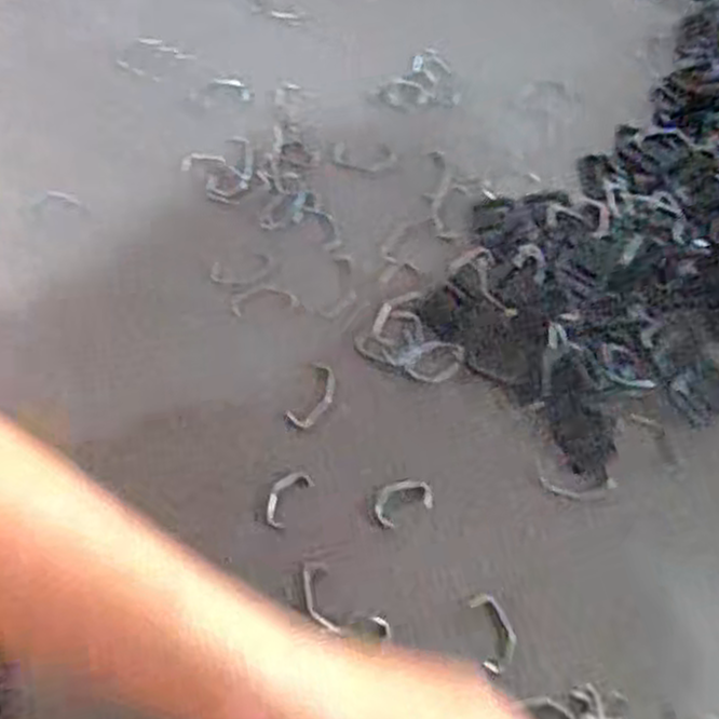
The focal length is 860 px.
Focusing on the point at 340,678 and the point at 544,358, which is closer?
the point at 340,678

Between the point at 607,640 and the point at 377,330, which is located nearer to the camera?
the point at 607,640

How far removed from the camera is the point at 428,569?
0.461 m

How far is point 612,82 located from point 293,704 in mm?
421

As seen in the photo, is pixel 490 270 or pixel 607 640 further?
pixel 490 270

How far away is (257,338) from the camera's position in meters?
0.498

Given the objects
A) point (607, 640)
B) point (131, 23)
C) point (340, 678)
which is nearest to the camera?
point (340, 678)

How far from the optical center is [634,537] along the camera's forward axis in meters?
0.458

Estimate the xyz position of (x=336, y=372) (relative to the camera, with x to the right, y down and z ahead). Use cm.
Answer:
(-1.3, 0.7, 48.8)

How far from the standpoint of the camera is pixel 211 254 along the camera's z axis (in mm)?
512

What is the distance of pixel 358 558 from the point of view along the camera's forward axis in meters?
0.463

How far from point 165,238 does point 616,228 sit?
269mm

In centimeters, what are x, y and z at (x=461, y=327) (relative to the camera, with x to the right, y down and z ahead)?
(5.8, -1.8, 48.8)

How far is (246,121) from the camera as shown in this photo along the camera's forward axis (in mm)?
528

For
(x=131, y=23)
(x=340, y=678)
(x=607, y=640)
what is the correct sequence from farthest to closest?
(x=131, y=23), (x=607, y=640), (x=340, y=678)

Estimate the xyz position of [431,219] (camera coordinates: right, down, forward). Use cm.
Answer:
(4.3, -8.3, 50.4)

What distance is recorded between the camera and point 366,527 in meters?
0.467

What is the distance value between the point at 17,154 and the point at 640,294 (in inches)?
15.15

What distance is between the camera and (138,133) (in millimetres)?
532

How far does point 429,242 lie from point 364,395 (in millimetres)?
99

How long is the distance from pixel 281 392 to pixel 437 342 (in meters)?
0.093

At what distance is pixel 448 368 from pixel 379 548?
10.5 cm

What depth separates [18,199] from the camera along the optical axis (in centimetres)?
52.3
